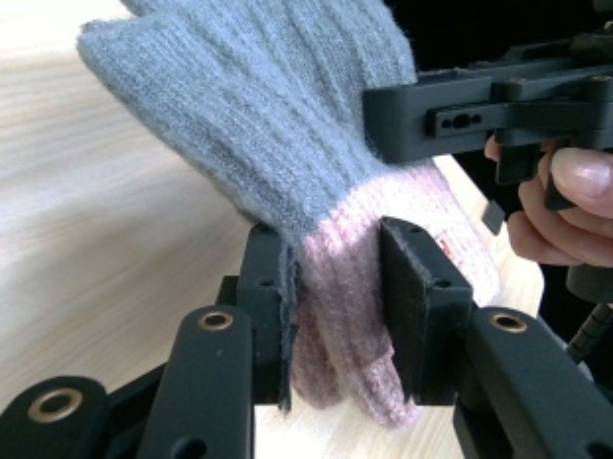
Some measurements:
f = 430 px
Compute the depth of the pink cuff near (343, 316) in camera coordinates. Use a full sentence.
Relative to the camera, the pink cuff near (343, 316) sits at a depth of 9.5 cm.
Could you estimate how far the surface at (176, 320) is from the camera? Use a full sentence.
The z-distance from the camera to the surface at (176, 320) is 19.2 cm.
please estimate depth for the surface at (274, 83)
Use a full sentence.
The image puts the surface at (274, 83) at a depth of 10.4 cm.
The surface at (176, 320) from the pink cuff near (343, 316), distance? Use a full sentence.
In the real scene, the surface at (176, 320) and the pink cuff near (343, 316) are separated by 12.0 cm, point to point.
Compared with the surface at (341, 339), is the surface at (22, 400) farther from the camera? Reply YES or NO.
NO.
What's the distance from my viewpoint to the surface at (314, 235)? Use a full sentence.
The surface at (314, 235) appears at a camera distance of 9.3 cm.
